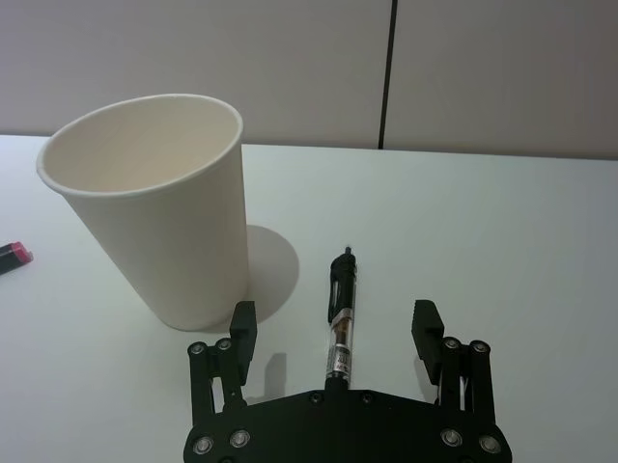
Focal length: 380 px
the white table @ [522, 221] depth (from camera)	28.5 centimetres
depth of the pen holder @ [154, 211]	14.8 centimetres
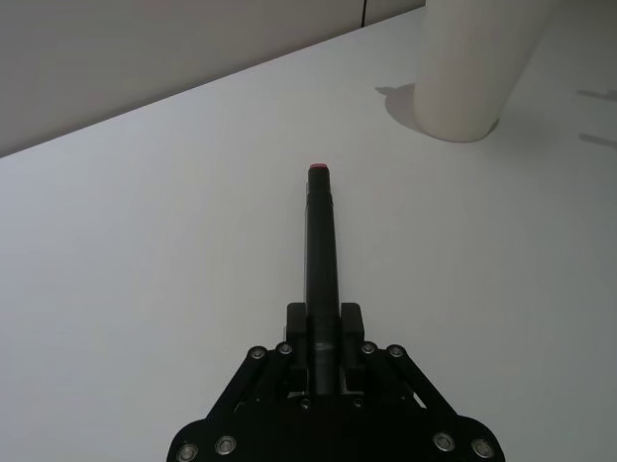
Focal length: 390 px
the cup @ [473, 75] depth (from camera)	25.4 centimetres
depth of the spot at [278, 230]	22.6 centimetres
